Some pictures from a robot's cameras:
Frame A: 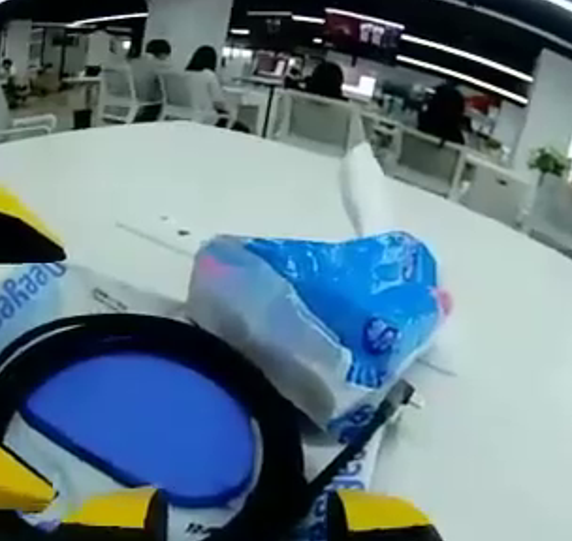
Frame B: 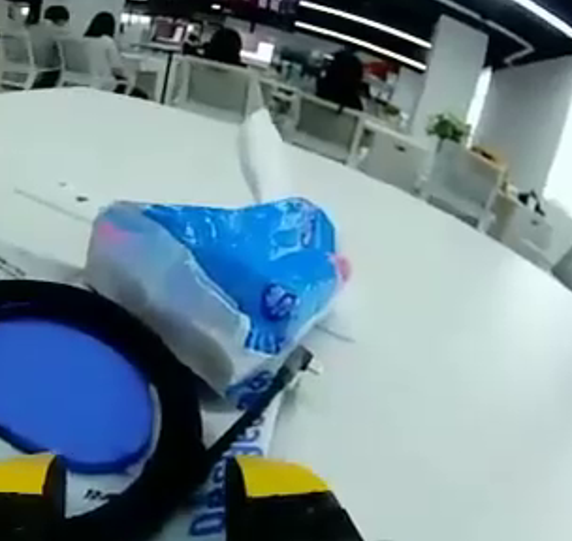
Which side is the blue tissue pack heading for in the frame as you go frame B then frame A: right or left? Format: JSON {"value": "right"}
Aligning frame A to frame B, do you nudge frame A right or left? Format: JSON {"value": "left"}
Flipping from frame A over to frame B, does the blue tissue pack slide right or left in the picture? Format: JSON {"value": "left"}
